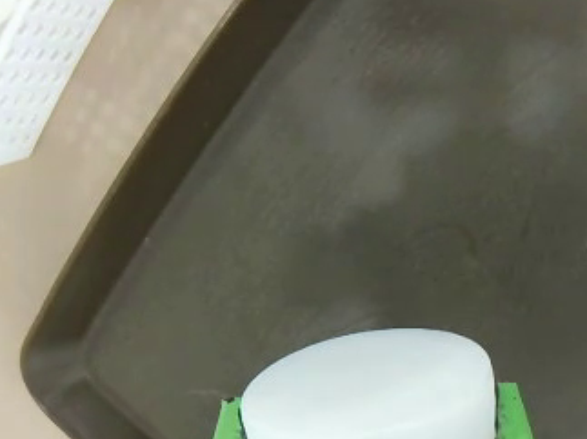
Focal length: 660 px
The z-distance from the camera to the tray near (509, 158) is 26 centimetres.
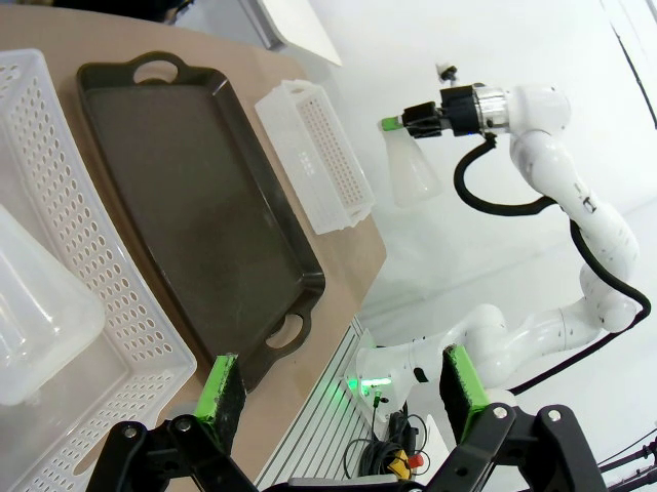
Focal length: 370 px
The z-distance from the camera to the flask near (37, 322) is 16 centimetres.
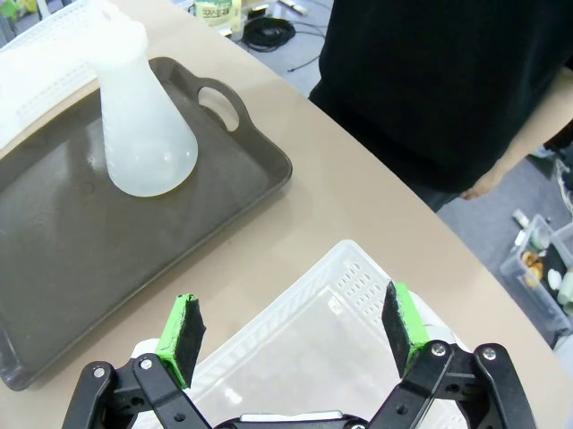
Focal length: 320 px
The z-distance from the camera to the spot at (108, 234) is 31 centimetres.
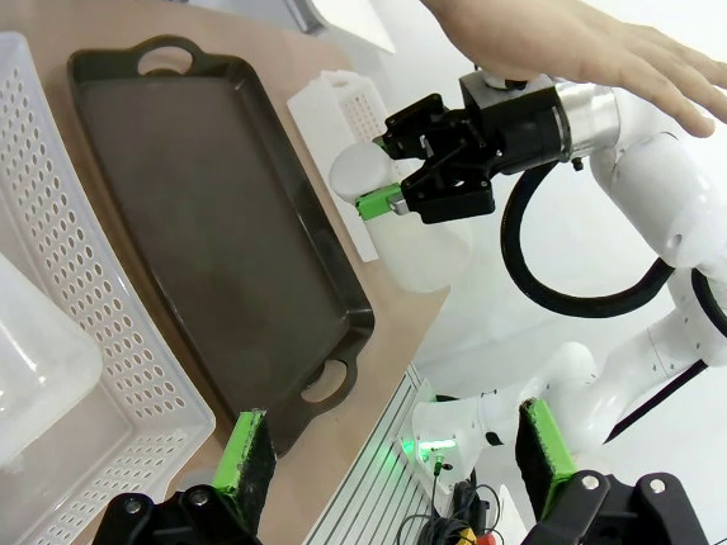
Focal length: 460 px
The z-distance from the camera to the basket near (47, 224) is 25 centimetres.
